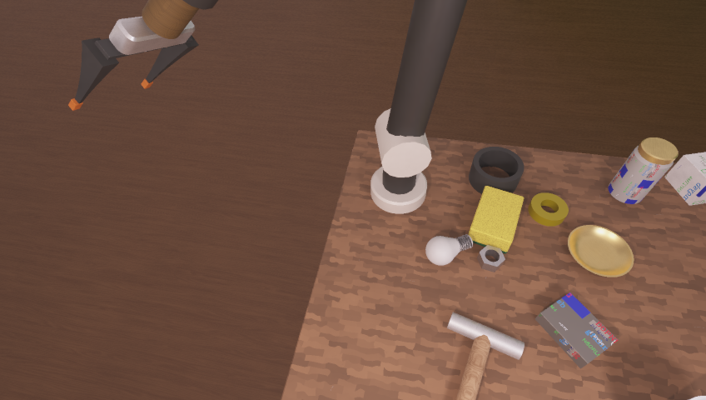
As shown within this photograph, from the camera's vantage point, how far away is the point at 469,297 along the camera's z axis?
25.61 inches

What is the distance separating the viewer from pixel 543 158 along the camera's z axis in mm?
841

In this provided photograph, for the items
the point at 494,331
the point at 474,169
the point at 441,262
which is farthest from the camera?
the point at 474,169

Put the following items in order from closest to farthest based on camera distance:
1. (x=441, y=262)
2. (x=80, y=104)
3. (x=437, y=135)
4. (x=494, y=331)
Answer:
(x=80, y=104) < (x=494, y=331) < (x=441, y=262) < (x=437, y=135)

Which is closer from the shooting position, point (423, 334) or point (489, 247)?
point (423, 334)

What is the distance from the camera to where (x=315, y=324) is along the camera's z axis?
633 mm

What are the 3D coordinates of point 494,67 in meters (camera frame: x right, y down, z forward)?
(0.792, -0.745, 2.179)

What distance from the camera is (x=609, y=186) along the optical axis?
77.5 cm

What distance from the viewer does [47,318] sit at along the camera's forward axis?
4.430 ft

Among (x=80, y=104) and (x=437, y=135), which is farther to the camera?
(x=437, y=135)

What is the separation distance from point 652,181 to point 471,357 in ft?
1.531

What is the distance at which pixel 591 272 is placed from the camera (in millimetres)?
649

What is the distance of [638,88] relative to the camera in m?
2.007

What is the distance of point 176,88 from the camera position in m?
2.172

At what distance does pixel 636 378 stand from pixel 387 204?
0.464 m

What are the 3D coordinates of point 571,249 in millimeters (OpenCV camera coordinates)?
(385, 87, 683)

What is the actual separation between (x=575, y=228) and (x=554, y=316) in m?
0.190

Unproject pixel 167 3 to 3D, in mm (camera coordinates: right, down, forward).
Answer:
(-203, -215, 425)

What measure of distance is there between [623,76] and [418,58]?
2109 mm

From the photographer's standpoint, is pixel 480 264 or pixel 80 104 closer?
pixel 80 104

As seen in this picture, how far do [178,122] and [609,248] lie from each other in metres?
1.928

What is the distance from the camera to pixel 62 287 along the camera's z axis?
1.423m

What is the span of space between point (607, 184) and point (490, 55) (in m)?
1.694
